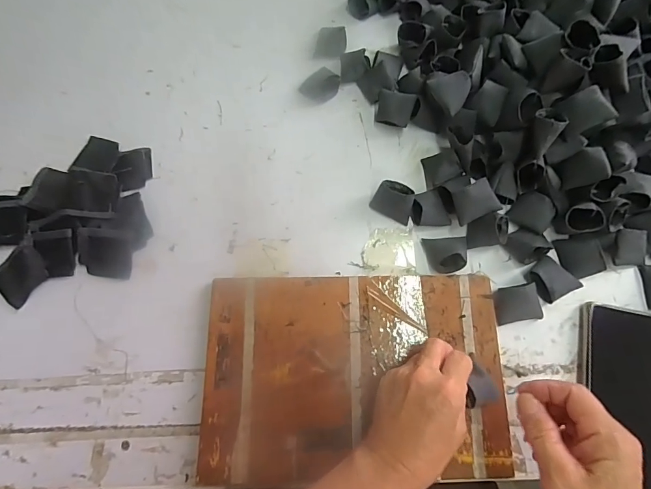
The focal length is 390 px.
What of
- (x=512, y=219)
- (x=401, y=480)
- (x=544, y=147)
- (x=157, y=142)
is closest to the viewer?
(x=401, y=480)

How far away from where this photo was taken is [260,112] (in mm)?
460

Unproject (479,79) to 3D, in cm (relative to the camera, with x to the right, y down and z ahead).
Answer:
(16.7, -17.8, 41.0)

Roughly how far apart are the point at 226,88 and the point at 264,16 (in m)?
0.122

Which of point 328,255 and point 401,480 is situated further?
point 328,255

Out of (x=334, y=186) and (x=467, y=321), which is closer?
(x=467, y=321)

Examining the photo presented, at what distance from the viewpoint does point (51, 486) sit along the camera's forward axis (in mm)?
352

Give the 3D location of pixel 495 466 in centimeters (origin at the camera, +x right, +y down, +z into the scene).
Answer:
(14.8, 19.2, 32.8)

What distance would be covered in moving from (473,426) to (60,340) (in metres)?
0.397

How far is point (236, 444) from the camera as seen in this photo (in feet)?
1.128

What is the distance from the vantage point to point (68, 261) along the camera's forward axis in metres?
0.405

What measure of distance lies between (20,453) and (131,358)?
0.119 m

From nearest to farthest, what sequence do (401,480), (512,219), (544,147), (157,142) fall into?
(401,480) < (544,147) < (512,219) < (157,142)

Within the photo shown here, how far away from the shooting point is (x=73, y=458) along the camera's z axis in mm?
359

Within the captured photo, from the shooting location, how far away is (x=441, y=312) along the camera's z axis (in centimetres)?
36.9

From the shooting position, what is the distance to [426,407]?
0.277 meters

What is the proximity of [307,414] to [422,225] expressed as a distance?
217 mm

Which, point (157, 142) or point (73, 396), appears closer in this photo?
point (73, 396)

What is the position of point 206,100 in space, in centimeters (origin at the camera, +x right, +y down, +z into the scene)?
(-14.0, -17.1, 46.8)

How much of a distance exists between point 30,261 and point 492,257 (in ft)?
1.538

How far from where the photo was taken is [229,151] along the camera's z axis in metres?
0.446

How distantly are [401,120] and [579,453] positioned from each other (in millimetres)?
339

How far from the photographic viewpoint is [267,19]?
1.665 feet
